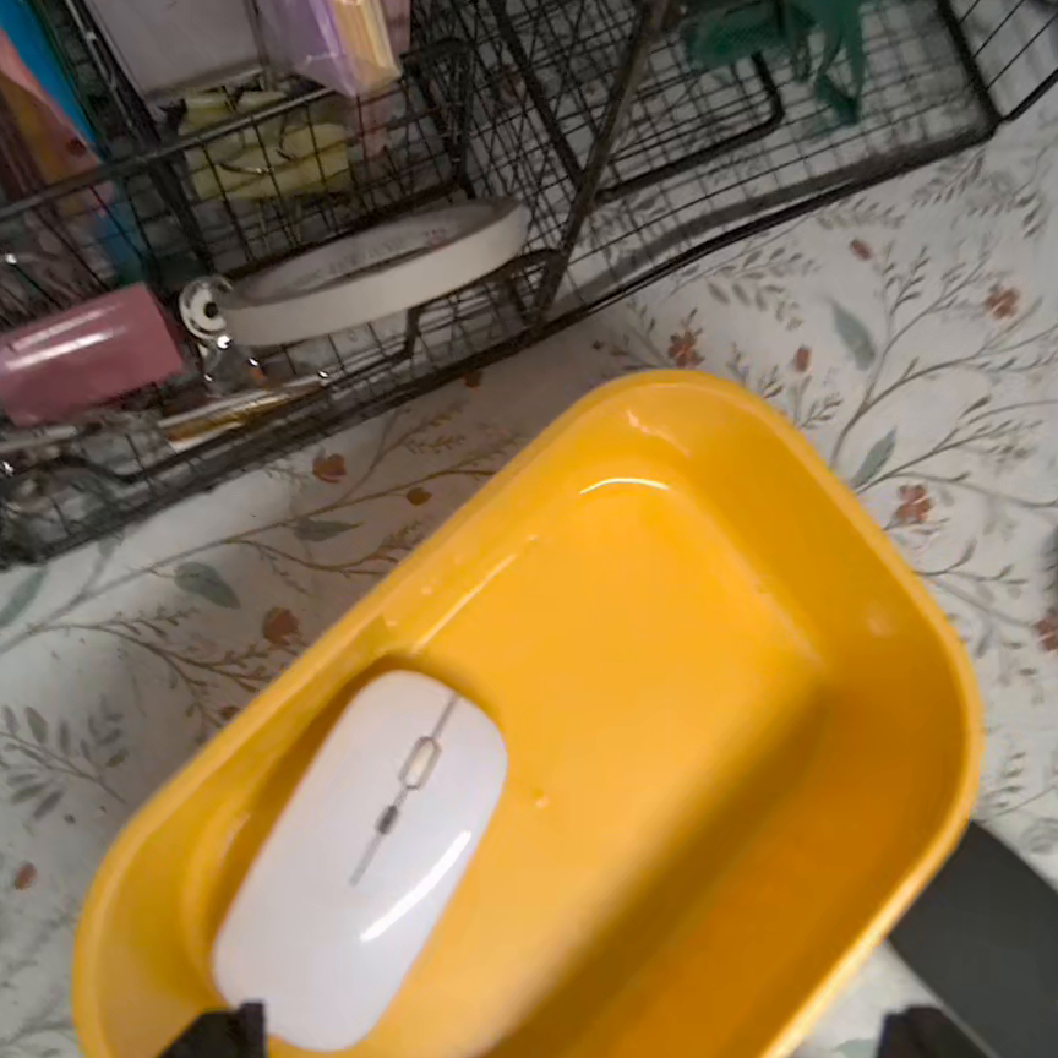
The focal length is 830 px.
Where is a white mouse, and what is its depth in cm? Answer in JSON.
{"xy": [361, 855], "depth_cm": 24.5}
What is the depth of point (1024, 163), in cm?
33.2
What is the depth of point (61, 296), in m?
0.223
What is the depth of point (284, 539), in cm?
27.3
